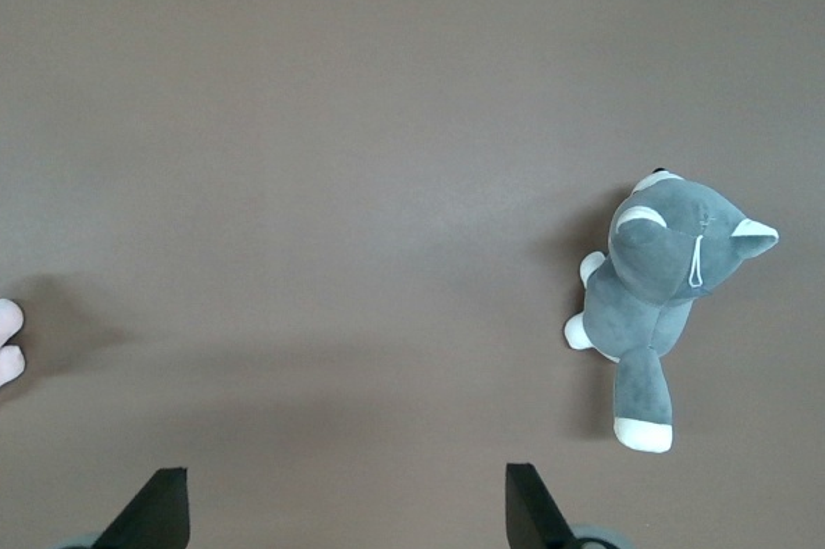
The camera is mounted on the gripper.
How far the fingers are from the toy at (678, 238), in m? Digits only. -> 0.414
